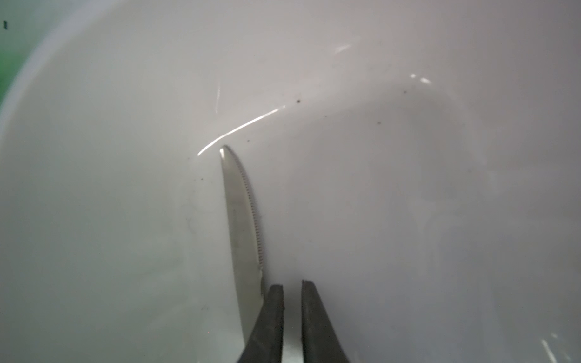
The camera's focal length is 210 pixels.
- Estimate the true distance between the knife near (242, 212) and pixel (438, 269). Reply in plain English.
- Around 8.5 centimetres.
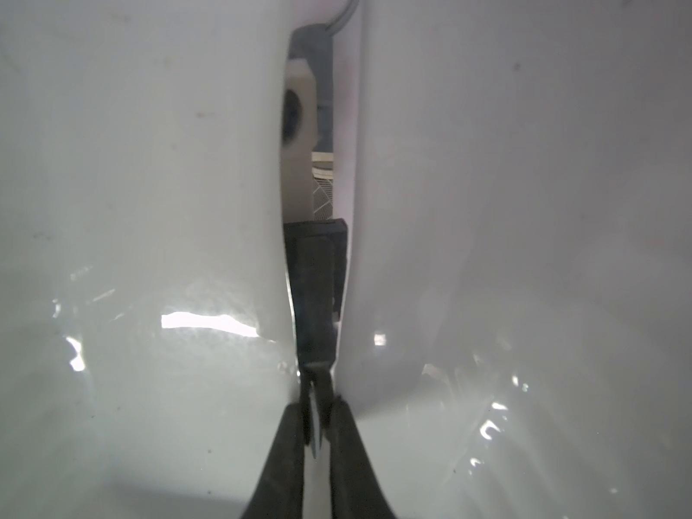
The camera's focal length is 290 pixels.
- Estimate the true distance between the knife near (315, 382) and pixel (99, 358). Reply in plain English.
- Around 6.4 centimetres.
